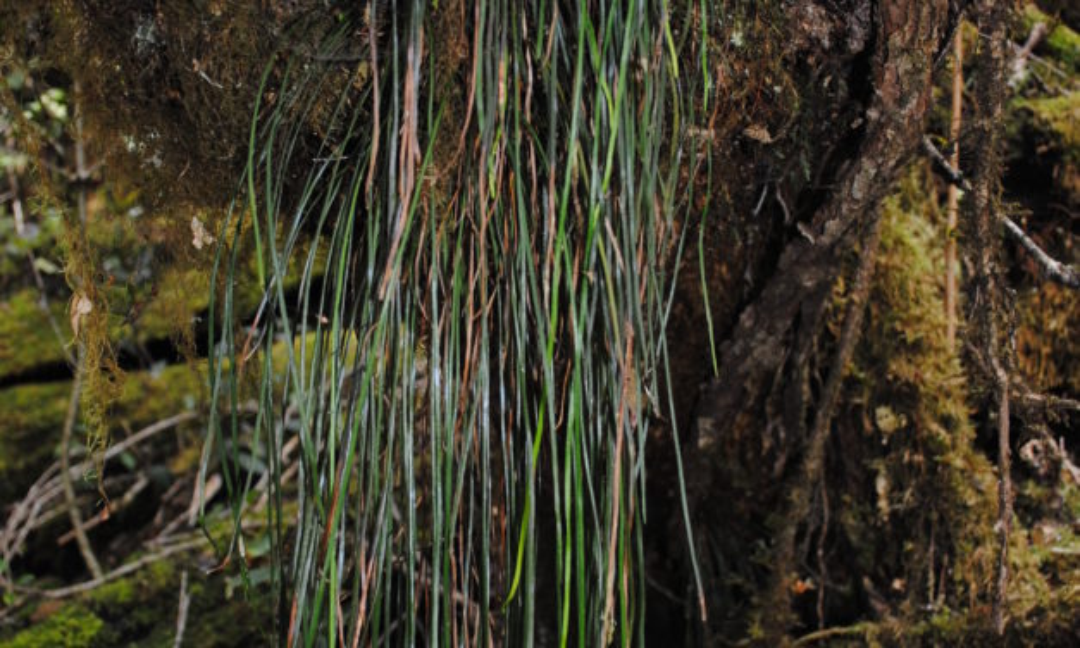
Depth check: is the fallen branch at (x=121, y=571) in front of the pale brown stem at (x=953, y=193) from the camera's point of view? no
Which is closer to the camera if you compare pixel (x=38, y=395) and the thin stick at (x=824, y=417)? It looks like the thin stick at (x=824, y=417) is nearer.
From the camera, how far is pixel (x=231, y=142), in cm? Roughly 94.1 cm.
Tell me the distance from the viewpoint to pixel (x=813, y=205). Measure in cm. Depth: 101.3 cm.
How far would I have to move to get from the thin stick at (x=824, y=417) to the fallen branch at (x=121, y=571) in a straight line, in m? Best guess: 0.766 m.
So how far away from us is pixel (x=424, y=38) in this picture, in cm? Approximately 85.3 cm.
